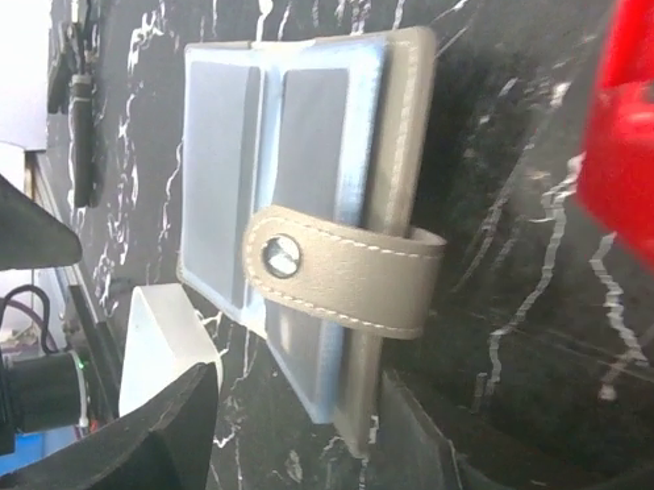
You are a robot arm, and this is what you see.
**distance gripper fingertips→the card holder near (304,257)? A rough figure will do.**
approx. 4 centimetres

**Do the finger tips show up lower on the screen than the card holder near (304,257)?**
yes

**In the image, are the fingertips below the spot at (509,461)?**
no

